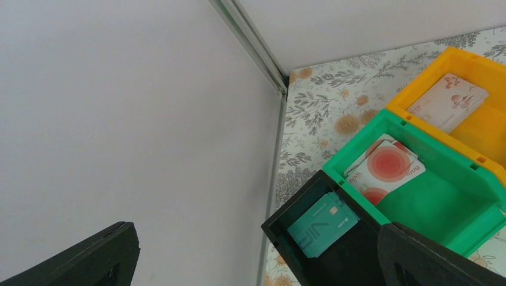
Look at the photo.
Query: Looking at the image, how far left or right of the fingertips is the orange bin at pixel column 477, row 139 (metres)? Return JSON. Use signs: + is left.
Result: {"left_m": -0.303}
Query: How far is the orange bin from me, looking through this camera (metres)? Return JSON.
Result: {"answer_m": 0.352}
